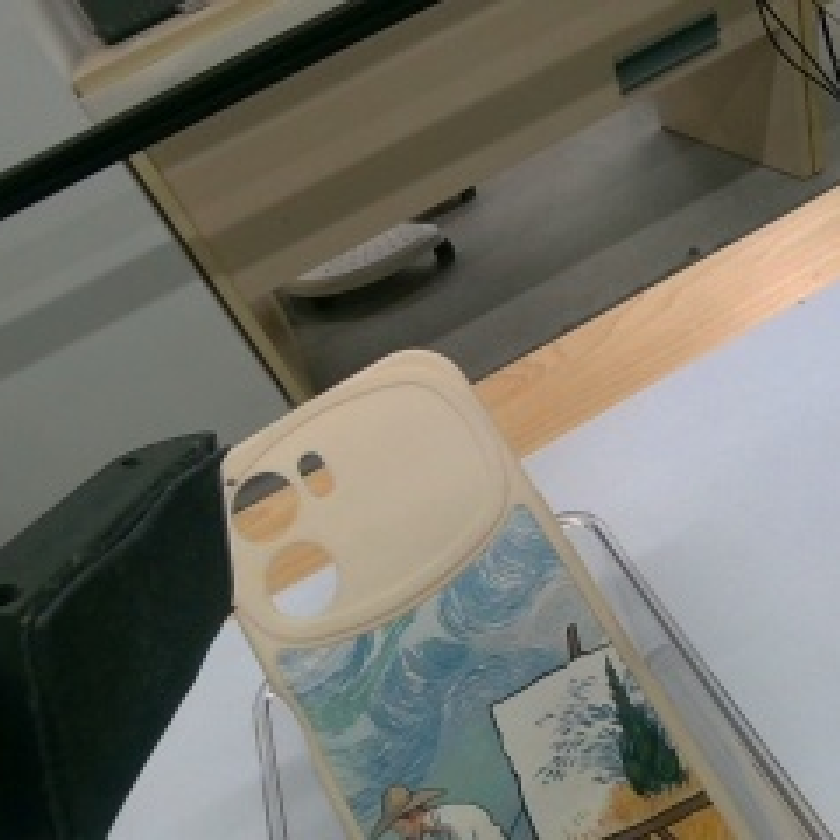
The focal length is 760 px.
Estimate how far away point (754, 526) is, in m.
0.270
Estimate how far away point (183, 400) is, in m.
1.361
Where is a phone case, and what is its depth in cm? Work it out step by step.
Position in the image: (460, 677)
Opposite edges: (312, 751), (588, 579)
Span in pixels = √((588 − 312)² + (751 − 579)²) = 325 px
Physical span ≈ 7.8 cm
Distance from the camera = focal length × physical span / span in pixels = 760 × 7.8 / 325 = 18.2 cm
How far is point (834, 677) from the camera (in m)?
0.221
